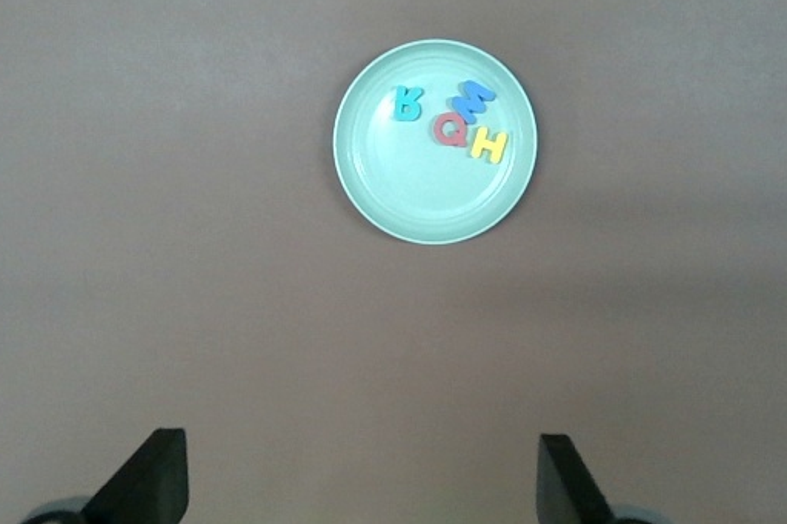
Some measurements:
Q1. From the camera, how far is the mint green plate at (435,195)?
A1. 61.5 cm

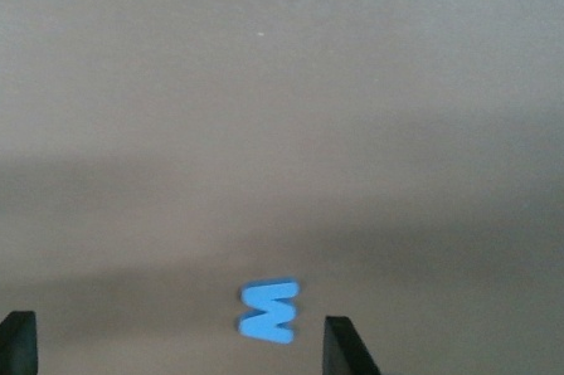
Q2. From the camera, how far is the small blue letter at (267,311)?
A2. 28.1 cm

